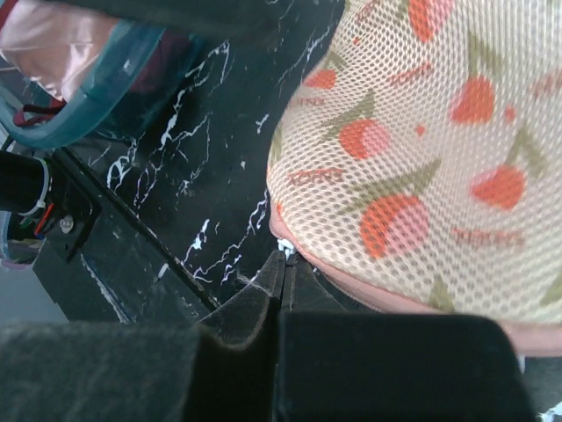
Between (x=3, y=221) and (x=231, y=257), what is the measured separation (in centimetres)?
35.8

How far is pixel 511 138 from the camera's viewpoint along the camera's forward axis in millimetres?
136

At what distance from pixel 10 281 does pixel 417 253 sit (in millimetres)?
498

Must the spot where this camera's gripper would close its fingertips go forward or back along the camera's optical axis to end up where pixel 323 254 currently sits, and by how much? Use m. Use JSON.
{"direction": "back", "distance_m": 0.022}

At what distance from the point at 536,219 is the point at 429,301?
0.147 feet

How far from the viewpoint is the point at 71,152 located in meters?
0.445

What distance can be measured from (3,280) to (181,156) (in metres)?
0.302

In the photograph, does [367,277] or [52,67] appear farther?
[52,67]

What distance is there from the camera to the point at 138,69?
28.3cm

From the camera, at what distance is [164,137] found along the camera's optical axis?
35.5 cm

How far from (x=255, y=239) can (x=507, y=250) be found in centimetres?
19.1

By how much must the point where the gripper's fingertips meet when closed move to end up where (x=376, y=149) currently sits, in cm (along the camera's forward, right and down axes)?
(0.0, 3.5, -4.3)

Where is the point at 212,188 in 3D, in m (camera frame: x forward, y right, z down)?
(0.313, -0.054, -0.018)

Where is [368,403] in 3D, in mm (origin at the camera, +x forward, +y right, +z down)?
(29, 7, 15)

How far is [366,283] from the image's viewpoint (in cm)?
12.0

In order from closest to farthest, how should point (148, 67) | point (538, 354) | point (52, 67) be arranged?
point (538, 354) → point (148, 67) → point (52, 67)

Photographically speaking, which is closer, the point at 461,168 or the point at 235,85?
the point at 461,168

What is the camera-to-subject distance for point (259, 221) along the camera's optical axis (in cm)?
28.3

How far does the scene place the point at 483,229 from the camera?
119 mm

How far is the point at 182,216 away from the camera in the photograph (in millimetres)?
326

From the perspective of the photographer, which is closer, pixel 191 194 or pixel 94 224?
pixel 191 194

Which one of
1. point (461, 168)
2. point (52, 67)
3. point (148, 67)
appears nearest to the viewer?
point (461, 168)

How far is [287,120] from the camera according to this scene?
17.4 centimetres

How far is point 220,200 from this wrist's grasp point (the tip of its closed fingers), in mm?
168

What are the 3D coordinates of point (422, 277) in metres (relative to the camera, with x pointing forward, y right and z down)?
(0.115, 0.044, 0.021)

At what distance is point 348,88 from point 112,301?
288 mm

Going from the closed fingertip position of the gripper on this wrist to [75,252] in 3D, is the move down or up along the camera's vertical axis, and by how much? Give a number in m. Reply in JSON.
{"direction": "down", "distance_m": 0.023}
